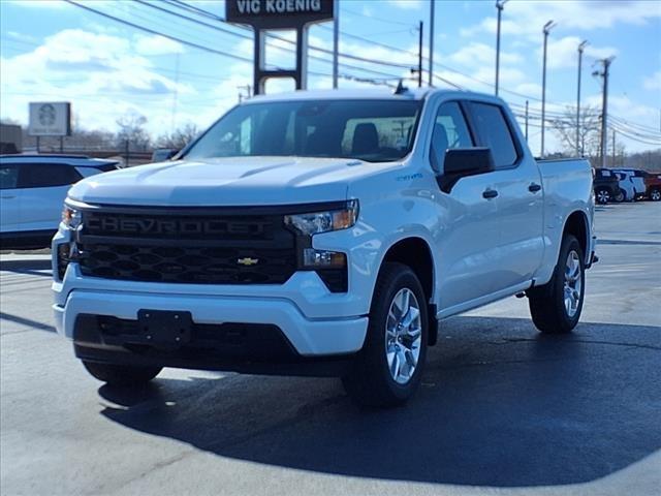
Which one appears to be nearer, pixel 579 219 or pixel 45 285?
pixel 579 219

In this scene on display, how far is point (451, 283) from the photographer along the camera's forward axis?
660 cm

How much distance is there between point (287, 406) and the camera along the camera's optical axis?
611 cm

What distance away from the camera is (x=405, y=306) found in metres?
5.97

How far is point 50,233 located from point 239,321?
12157 mm

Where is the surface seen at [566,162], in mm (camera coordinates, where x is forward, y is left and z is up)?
(8867, -2276, 822)

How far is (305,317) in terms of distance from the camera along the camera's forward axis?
5164 millimetres

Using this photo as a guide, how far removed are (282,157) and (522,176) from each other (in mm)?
2305

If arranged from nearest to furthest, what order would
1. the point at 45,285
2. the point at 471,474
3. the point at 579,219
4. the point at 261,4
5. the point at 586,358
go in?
the point at 471,474 < the point at 586,358 < the point at 579,219 < the point at 45,285 < the point at 261,4

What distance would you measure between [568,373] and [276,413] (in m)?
2.41

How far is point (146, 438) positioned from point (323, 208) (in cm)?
174

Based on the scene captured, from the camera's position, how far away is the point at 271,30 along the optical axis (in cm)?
2448

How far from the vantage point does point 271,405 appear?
6.15 metres

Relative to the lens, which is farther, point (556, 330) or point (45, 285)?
point (45, 285)

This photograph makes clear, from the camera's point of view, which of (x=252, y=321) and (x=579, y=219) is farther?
(x=579, y=219)

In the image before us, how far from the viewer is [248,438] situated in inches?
214

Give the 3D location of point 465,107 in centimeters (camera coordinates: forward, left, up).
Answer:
(739, -108, 112)

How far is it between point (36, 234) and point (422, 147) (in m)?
11.6

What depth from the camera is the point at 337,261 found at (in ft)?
17.2

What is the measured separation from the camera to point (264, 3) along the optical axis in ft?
79.3

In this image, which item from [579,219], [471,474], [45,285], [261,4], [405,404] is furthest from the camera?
[261,4]

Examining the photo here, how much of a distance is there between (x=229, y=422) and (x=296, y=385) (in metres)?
0.97

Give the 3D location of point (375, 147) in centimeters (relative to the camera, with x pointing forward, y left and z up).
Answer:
(653, -32, 71)
